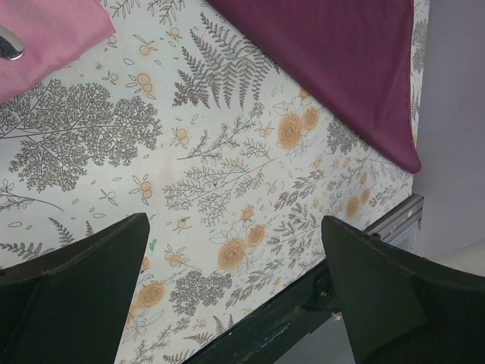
Operator: I want to know the distance between the gripper fingertips and the cloth at <56, 29>. Use inches.
Robot: 7.2
